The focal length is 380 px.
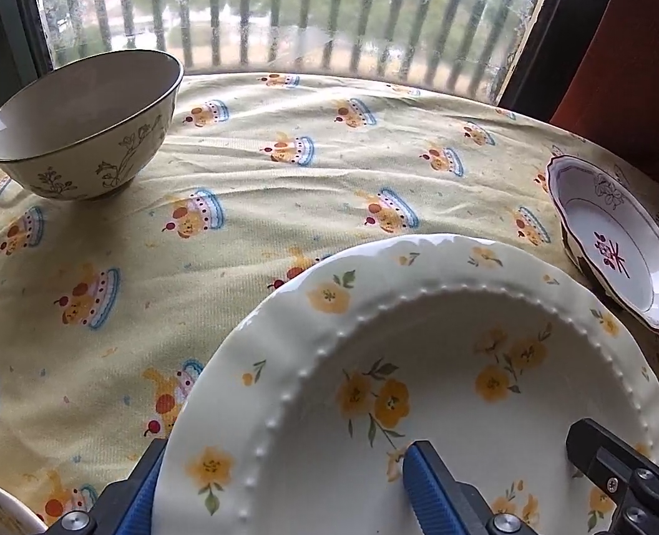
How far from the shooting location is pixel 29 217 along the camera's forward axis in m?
0.197

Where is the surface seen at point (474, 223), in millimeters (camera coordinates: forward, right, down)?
(250, 99, -33)

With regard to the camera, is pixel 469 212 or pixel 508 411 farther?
pixel 469 212

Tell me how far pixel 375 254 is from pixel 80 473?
150 mm

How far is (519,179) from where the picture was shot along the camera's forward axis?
0.302m

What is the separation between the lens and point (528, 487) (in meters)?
0.116

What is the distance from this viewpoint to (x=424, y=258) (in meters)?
0.131

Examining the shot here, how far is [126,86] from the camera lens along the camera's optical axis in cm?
21.4

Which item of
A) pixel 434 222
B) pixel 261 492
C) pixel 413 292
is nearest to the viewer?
pixel 261 492

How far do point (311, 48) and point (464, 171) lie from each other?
1.858 m

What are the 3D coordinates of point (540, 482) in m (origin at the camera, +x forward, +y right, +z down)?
(0.116, 0.086, 0.078)

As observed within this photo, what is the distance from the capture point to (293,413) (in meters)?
0.099

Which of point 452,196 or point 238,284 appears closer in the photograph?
point 238,284

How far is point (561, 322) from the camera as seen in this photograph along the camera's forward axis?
131 mm

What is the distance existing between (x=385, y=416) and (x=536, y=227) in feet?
0.730

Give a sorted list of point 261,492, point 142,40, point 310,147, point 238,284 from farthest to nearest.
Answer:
point 142,40 > point 310,147 > point 238,284 > point 261,492

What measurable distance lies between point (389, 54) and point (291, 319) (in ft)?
6.962

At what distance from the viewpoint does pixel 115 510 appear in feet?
0.216

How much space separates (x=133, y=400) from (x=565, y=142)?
1.589 ft

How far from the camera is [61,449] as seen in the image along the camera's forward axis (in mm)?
123

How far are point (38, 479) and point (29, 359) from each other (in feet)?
0.205

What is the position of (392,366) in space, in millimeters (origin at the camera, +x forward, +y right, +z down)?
(124, 21, 32)

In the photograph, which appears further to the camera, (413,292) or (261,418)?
(413,292)
